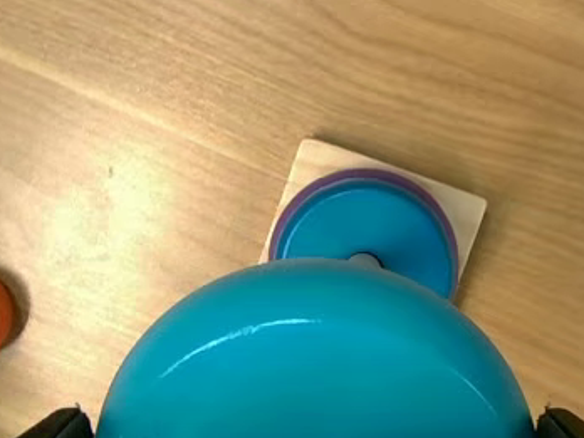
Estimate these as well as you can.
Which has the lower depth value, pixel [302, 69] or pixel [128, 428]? pixel [128, 428]
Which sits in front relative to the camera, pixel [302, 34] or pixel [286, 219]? pixel [286, 219]
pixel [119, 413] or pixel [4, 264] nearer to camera pixel [119, 413]
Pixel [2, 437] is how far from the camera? 32.4 cm
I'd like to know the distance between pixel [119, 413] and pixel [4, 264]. 25.4 cm
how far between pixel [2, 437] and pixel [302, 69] 23.1 cm
